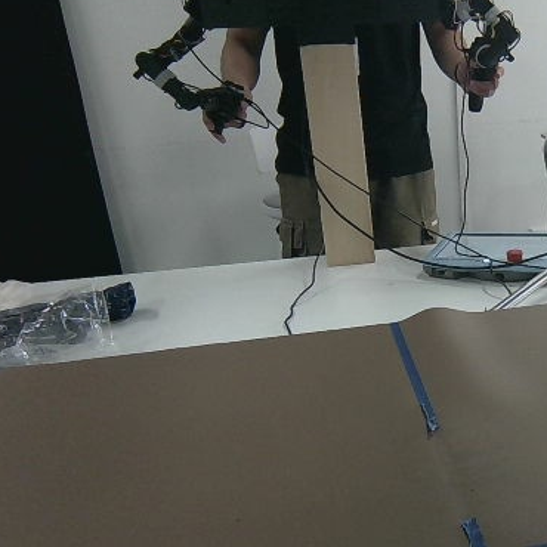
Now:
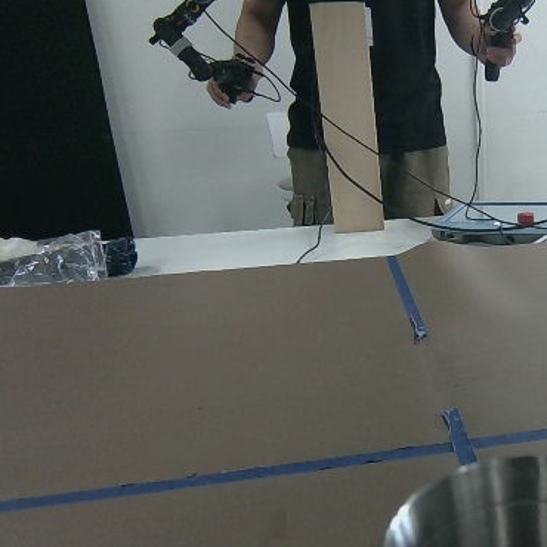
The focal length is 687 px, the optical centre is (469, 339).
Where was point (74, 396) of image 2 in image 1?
[118, 506]
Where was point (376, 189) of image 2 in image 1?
[367, 226]
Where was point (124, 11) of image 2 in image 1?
[104, 27]
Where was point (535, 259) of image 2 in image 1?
[533, 328]
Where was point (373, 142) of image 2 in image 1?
[363, 181]
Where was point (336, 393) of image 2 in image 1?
[362, 501]
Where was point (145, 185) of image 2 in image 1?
[128, 201]
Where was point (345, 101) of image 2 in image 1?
[336, 140]
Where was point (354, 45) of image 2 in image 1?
[343, 85]
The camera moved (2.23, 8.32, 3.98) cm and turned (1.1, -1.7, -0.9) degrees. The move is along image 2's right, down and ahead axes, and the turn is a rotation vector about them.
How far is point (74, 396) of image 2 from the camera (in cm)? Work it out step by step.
Match in image 1: (118, 506)
Lens distortion: small
With the camera's turn undone = (118, 506) rotated by (-1.1, 1.7, 0.9) degrees = (139, 512)
Shift in y = 512 - 396 = 116 px
Pixels from centre = 512 - 339 = 173 px
Depth = (focal length * move down - pixels from centre * move ahead) / shift = (687 * 8.32 - 173 * 3.98) / 116 = (5715.84 - 688.54) / 116 = 5027.3 / 116 = 43.3 cm
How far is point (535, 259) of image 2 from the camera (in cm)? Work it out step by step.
Match in image 1: (533, 328)
Lens distortion: small
With the camera's turn undone = (533, 328) rotated by (-1.1, 1.7, 0.9) degrees = (554, 342)
Shift in y = 342 - 259 = 83 px
Pixels from centre = 342 - 339 = 3 px
Depth = (focal length * move down - pixels from centre * move ahead) / shift = (687 * 8.32 - 3 * 3.98) / 83 = (5715.84 - 11.94) / 83 = 5703.9 / 83 = 68.7 cm
